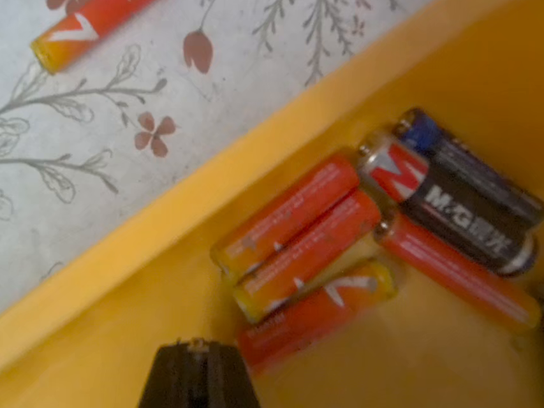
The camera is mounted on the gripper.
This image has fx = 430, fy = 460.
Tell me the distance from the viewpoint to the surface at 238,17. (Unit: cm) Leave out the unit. 12.7
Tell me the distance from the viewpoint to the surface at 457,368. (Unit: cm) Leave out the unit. 13.8
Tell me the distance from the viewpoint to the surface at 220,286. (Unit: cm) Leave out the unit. 12.2
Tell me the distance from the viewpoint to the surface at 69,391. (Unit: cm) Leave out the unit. 11.3
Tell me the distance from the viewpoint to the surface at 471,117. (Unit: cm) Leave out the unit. 13.2
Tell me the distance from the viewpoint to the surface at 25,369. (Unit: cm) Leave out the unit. 10.9
